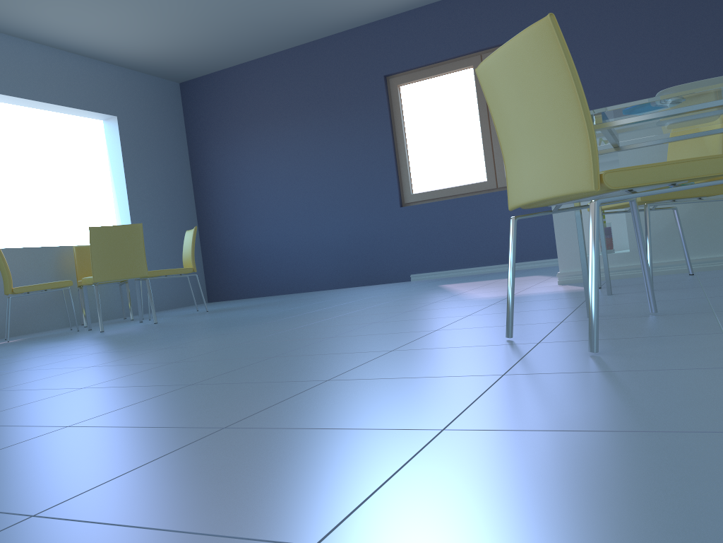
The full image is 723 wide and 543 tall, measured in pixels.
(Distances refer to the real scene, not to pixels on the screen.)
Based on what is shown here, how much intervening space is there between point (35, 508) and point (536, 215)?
1286 millimetres

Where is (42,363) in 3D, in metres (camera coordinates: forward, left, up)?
(2.57, 1.31, -0.37)

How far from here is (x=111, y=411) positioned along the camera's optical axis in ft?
4.36

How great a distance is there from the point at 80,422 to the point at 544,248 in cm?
471

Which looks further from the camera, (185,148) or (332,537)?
(185,148)

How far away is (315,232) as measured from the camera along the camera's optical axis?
6.42m

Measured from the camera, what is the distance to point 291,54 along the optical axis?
640 centimetres

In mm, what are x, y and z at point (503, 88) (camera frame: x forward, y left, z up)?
(1480, -336, 433)

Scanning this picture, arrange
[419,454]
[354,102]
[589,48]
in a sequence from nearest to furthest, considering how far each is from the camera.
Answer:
[419,454]
[589,48]
[354,102]

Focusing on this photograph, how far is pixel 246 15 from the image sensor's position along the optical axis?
5.46 meters

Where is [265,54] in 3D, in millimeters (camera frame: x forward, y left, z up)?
(6483, 998, 2248)

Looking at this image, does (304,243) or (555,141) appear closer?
(555,141)

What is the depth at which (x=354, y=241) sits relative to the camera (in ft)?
20.4

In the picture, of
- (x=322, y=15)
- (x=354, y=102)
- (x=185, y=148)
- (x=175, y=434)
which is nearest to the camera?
(x=175, y=434)

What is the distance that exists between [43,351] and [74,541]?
2815 mm

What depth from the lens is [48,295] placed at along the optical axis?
532cm

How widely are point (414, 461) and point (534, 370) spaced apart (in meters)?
0.52

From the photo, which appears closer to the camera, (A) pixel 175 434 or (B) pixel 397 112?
(A) pixel 175 434

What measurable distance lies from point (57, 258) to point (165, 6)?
2.32 meters

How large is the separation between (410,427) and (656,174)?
0.81m

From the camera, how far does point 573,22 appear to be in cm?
519

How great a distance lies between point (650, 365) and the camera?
1112 mm

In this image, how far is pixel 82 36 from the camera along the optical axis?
17.9 ft
